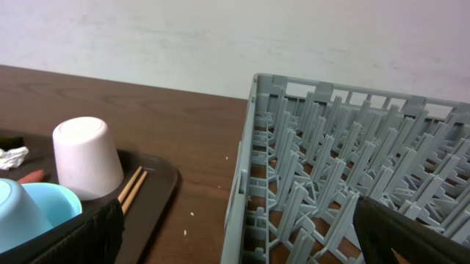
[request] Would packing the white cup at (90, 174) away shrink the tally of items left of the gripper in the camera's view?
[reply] yes
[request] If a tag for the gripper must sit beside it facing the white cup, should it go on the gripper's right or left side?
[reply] left
